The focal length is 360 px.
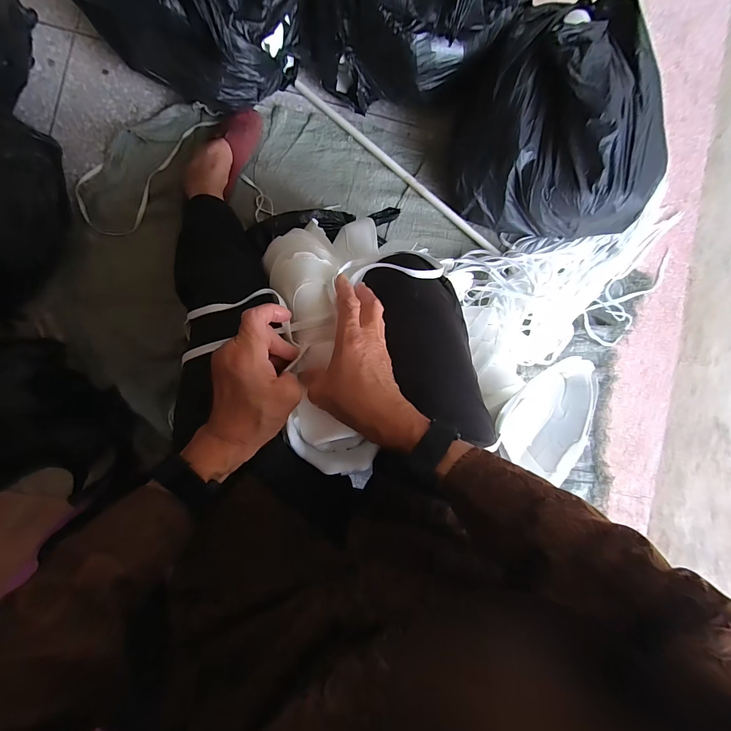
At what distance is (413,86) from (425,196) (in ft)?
0.69

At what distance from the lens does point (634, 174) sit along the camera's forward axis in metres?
0.66

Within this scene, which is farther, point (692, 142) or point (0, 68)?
point (692, 142)

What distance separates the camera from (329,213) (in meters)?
0.63

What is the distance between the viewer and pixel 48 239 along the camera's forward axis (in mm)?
674

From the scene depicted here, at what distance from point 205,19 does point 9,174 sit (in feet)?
1.46

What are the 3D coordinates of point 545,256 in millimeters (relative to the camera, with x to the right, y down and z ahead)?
(413, -257, 833)

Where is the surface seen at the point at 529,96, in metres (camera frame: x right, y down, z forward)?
(0.285, -0.473, 0.615)

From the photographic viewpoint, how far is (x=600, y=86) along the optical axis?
58.0cm

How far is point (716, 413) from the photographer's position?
96.4 centimetres

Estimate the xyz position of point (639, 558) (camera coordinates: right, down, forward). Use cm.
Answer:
(18.5, 13.0, 25.6)

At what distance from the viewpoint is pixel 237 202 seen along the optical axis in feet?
2.45

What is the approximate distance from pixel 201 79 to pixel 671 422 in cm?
134.5

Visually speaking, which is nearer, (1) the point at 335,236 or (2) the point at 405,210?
(1) the point at 335,236

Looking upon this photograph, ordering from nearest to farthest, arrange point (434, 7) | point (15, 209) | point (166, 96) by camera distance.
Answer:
point (434, 7) < point (15, 209) < point (166, 96)

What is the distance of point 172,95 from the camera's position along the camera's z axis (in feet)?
2.48

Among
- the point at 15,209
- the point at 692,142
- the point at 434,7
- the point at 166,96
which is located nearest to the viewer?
the point at 434,7

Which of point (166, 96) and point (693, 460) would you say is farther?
point (693, 460)

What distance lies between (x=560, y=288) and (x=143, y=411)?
97.0 cm

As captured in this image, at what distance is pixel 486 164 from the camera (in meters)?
0.68

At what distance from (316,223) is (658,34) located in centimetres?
104.8

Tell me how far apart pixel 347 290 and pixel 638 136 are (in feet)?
2.17

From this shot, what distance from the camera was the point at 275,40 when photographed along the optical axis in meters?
0.64
